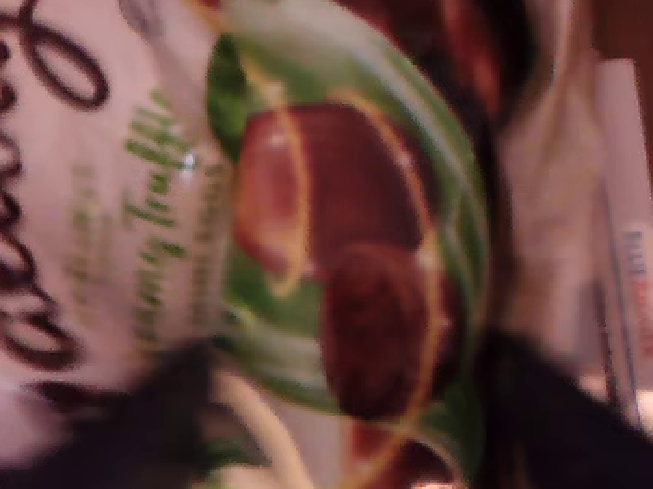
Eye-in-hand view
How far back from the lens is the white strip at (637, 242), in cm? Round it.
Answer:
around 14 cm
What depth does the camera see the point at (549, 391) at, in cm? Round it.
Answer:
around 11 cm
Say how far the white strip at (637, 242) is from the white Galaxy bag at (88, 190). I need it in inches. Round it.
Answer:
around 4 in
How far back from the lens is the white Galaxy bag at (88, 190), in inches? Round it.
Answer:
around 4 in
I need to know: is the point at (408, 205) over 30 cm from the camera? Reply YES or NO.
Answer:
NO
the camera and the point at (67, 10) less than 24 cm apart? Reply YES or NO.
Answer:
YES
